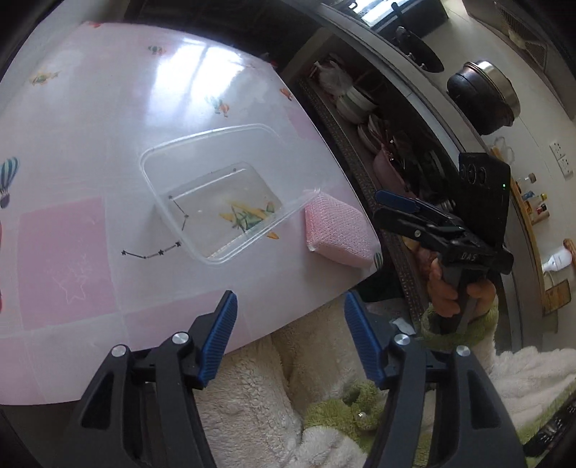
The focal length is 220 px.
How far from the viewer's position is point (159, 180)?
0.568 ft

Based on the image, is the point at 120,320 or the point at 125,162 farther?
the point at 125,162

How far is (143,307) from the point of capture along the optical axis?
0.129 meters

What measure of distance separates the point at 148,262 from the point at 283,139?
0.868ft

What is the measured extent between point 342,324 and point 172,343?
0.757 feet

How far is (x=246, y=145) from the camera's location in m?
0.261

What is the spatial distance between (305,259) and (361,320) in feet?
0.488

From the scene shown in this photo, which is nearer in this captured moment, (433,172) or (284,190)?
(284,190)

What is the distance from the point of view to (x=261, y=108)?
321 mm

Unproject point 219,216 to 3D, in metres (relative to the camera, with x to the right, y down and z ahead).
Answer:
(-0.064, -0.023, 0.198)

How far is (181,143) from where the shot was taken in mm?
203

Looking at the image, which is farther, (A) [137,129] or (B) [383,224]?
(A) [137,129]

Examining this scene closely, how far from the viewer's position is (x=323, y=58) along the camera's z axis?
807 millimetres

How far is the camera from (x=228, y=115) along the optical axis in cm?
26.6

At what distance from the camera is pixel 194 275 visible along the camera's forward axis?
16.3 cm

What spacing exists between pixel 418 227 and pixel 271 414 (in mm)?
212

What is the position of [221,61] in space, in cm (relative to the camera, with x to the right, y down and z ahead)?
(-13.7, -37.4, 32.8)
